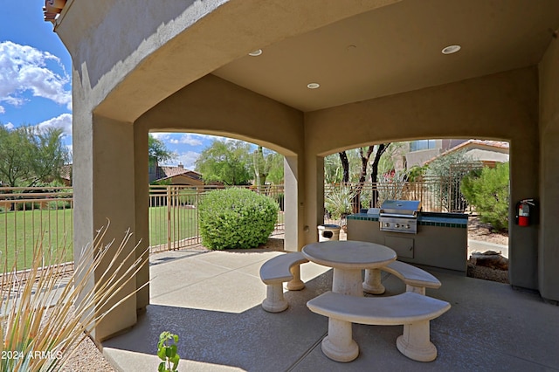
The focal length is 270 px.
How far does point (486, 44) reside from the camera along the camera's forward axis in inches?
128

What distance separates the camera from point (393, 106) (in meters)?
5.03

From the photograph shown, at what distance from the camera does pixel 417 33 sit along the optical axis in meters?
2.99

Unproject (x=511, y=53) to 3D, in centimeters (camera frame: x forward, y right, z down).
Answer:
(350, 303, -173)

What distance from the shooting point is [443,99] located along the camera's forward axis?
4.56m

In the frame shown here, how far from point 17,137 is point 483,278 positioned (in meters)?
19.4

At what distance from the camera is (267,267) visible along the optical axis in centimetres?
358

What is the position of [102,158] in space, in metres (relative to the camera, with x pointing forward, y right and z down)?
(2.66, -1.76, -0.27)

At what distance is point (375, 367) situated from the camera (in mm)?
2312

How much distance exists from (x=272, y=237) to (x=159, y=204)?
3.22 metres

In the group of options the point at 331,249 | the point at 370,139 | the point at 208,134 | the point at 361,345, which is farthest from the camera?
the point at 370,139

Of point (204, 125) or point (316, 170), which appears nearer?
point (204, 125)

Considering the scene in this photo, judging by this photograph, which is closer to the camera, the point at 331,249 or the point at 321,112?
the point at 331,249

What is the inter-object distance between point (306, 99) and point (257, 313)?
13.0 feet

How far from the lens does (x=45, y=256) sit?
1028 mm

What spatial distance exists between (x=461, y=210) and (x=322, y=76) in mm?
8175

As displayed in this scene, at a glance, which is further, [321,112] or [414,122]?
[321,112]

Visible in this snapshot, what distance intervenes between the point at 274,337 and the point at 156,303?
1.74 metres

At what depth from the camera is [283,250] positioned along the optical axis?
6.32 m

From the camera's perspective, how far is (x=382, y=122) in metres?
5.17

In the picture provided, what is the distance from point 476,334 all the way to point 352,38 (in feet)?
11.4

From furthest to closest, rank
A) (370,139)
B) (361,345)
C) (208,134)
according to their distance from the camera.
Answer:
(370,139) → (208,134) → (361,345)

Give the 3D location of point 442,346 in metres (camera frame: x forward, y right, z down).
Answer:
(2.58, 1.57, 1.54)
